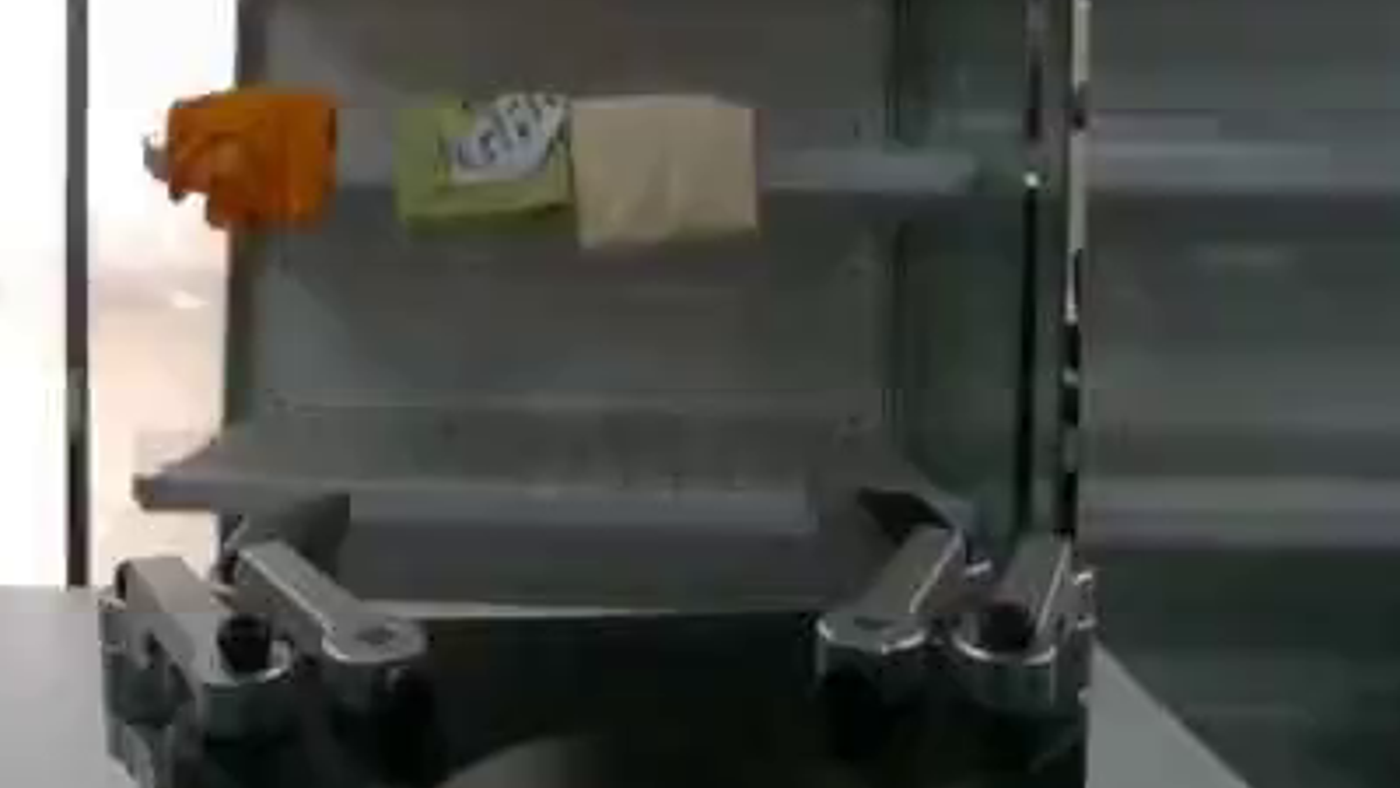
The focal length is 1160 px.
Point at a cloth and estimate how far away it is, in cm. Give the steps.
Position in the image: (659, 148)
Endpoints: (576, 174), (755, 164)
Span in the image = √((755 − 576)² + (174 − 164)²) = 179 px
Actual span ≈ 18.7 cm
Distance = focal length × actual span ÷ span in the image = 1160 × 18.7 ÷ 179 = 121.2 cm
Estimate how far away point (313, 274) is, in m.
1.633
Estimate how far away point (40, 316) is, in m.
1.917
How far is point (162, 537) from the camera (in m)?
1.875
